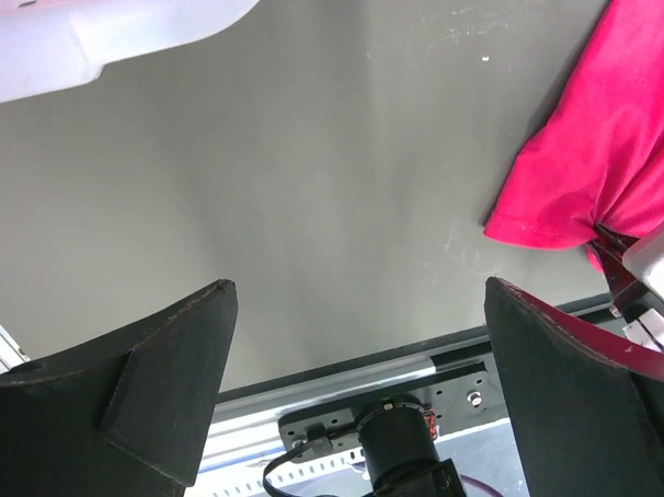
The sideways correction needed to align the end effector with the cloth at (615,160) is 17.9 centimetres to the right.
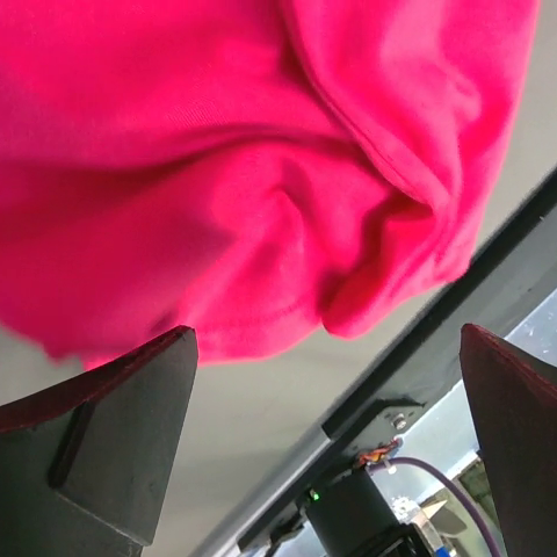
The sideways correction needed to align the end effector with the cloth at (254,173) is 2.1 centimetres to the left.
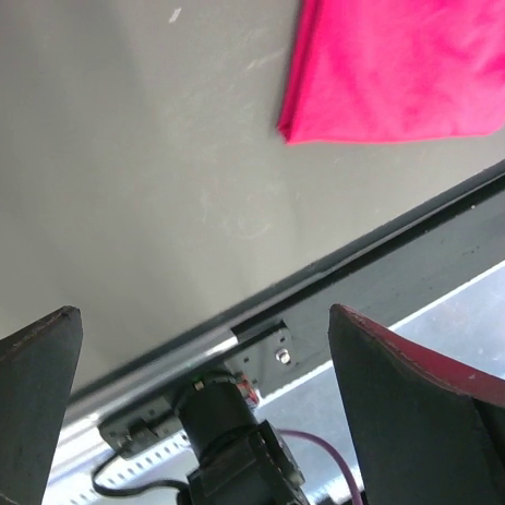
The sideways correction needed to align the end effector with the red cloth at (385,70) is 11.7 centimetres to the right.
